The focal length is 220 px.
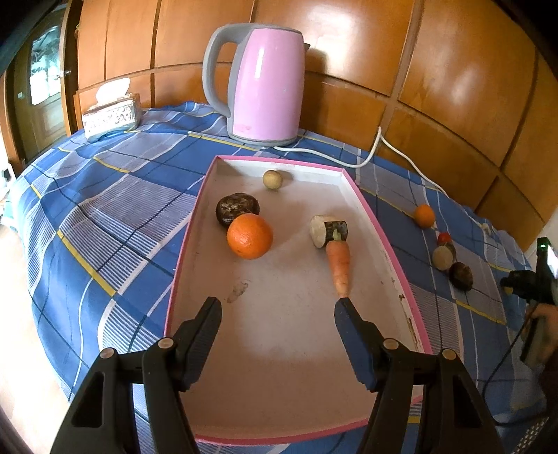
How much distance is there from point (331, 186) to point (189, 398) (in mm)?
307

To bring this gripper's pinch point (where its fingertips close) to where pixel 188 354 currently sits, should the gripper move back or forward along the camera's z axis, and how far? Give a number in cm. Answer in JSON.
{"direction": "back", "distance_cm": 6.3}

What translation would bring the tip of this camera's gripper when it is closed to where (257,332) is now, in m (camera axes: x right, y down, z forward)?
(-0.014, 0.032, 0.019)

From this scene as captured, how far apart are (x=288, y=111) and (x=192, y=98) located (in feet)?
1.389

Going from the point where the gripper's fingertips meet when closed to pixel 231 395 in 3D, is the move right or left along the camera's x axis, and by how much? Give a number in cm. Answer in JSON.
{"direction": "left", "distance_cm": 3.0}

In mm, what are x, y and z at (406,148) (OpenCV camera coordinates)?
(333, -241, 437)

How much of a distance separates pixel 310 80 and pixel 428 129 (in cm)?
31.9

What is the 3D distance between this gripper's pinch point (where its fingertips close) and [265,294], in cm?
4.4

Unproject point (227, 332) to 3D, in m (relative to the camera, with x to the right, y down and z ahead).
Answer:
(-0.036, 0.066, 0.145)

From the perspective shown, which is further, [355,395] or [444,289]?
[444,289]

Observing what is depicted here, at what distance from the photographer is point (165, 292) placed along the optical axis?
0.158 meters

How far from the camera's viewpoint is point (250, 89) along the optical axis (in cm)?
29.8

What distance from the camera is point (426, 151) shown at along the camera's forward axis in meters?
0.416

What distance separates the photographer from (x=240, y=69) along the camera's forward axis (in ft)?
0.907

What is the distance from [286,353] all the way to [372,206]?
0.831ft

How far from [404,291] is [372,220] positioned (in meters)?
0.092

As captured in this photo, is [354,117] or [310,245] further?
[354,117]

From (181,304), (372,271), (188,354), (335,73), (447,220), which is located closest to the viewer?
(188,354)

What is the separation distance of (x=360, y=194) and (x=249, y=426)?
0.882ft

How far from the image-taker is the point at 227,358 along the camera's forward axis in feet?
0.433

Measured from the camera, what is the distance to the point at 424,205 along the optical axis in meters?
0.291

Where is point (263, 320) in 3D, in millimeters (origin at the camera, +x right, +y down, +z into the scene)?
(-10, 59, 156)

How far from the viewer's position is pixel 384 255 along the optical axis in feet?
0.652

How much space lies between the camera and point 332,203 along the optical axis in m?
0.275

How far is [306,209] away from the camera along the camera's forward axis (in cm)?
25.8

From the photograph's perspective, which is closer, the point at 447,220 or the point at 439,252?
the point at 439,252

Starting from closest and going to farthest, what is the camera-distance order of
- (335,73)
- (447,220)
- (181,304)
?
(181,304) → (447,220) → (335,73)
